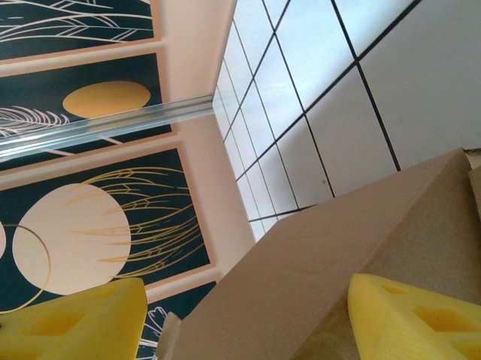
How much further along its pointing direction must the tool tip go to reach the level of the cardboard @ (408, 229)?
1.3 inches

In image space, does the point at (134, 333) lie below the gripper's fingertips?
yes

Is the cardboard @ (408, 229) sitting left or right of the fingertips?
right

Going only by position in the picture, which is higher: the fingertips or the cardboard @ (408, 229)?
the cardboard @ (408, 229)

